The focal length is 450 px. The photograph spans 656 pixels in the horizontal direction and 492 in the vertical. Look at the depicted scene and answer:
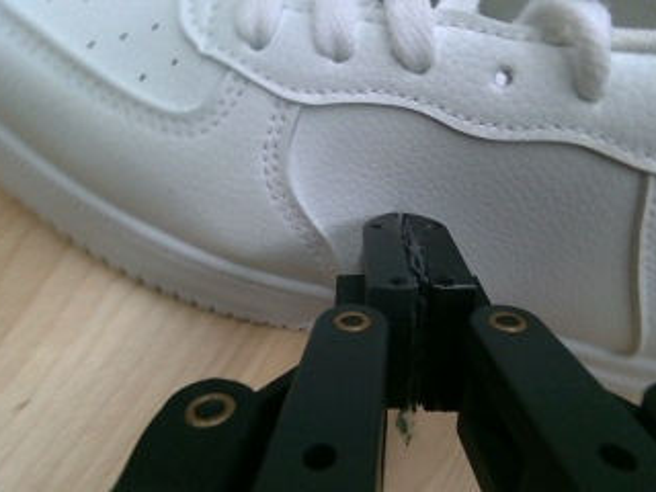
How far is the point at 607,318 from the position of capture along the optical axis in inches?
4.12

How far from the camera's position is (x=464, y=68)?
9.6cm

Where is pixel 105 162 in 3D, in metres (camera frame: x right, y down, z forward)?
(-0.054, -0.020, 0.112)

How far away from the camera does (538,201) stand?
0.097m

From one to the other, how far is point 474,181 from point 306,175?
4.0 centimetres

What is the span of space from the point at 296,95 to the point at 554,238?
6.7cm

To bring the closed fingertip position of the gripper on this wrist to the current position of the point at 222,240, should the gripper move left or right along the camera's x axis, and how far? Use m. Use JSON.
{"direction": "left", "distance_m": 0.045}

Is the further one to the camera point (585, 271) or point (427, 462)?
point (427, 462)

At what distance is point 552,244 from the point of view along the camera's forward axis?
0.100 meters

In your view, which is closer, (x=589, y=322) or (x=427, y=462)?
(x=589, y=322)

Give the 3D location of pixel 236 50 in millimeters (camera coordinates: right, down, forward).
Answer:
(-21, -45, 103)

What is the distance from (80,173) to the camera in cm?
11.5

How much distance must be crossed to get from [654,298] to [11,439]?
0.154 meters

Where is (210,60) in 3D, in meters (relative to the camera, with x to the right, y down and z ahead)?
(-0.027, -0.043, 0.105)

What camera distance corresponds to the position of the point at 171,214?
11.6 centimetres

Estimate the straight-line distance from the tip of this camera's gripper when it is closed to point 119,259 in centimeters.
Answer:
7.0

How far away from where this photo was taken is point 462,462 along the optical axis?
0.134 m

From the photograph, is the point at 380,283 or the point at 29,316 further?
the point at 29,316

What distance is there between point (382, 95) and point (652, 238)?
67mm

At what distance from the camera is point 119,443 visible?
4.51 inches

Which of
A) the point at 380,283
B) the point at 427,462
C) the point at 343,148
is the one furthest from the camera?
the point at 427,462

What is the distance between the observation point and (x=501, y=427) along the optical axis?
0.069m

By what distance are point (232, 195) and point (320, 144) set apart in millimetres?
26

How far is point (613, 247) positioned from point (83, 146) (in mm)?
126

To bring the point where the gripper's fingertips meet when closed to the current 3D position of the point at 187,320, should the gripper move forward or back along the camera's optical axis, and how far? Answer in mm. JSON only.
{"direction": "forward", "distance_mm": 18}

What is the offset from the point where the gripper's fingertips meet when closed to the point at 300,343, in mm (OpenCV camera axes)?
(-25, 25, 13)

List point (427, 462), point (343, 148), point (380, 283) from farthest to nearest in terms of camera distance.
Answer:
1. point (427, 462)
2. point (343, 148)
3. point (380, 283)
